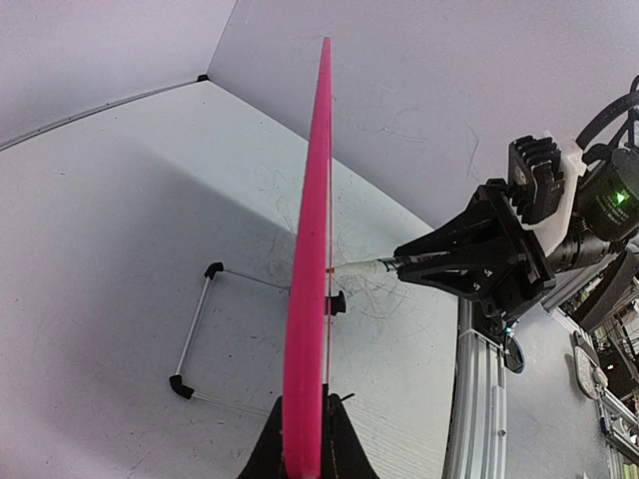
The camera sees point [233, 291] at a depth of 14.9 in.
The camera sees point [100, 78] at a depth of 18.4 in.
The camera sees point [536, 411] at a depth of 18.1 in.
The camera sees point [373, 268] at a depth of 9.3 in.
